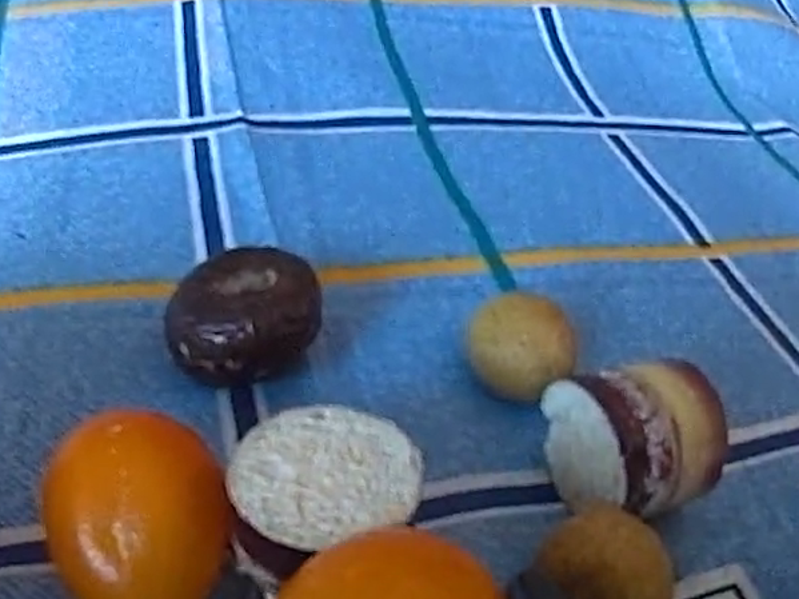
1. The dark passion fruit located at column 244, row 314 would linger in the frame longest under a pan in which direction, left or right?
left
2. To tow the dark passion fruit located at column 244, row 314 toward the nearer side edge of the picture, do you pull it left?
yes
